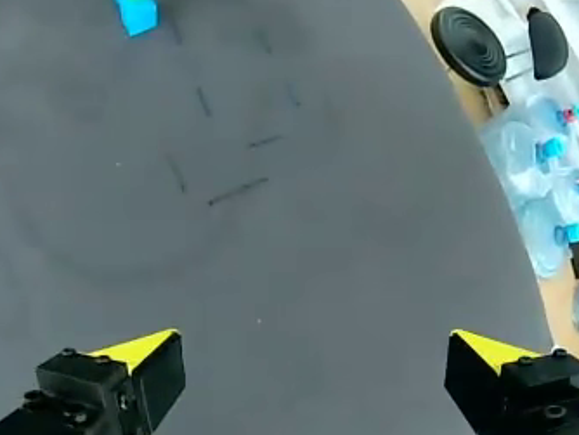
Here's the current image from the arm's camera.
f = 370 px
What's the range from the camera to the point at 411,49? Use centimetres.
It's about 39.4 centimetres away.

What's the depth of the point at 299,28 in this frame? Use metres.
It's about 0.360 metres away.

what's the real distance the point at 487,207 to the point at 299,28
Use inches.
My estimate is 11.6 inches.

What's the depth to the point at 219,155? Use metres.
Around 0.316 metres.

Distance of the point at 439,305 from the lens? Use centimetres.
That's 34.1 centimetres.

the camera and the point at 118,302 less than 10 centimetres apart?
nope

